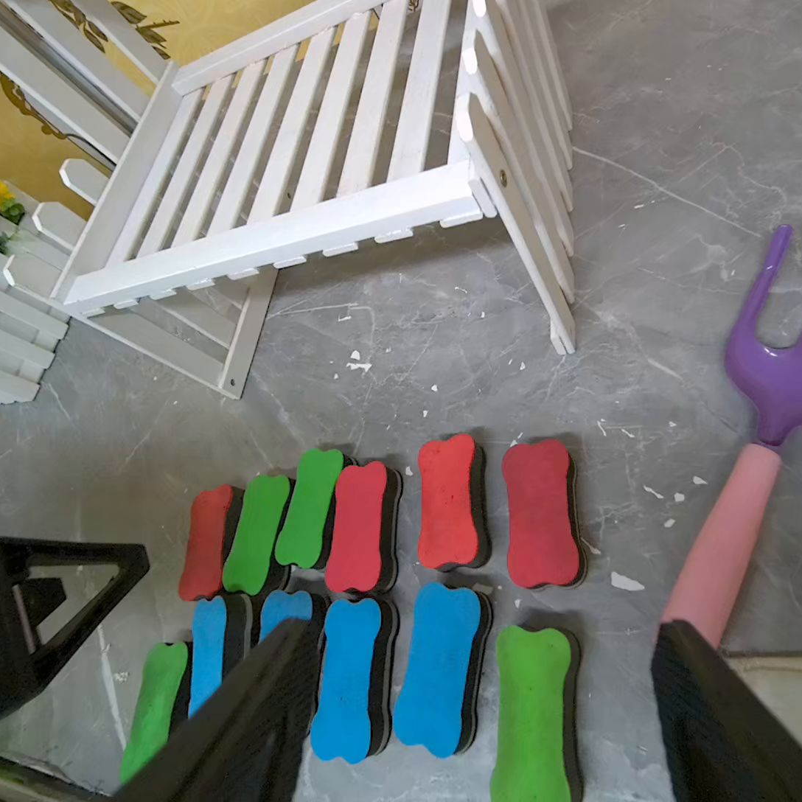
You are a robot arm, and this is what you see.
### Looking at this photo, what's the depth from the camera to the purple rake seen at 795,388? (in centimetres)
~24.8cm

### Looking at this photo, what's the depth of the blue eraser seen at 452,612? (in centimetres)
~25.9cm

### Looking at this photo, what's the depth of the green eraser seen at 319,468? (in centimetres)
~32.6cm

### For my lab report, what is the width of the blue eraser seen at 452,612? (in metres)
~0.036m

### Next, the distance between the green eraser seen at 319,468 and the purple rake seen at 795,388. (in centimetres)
~27.8cm

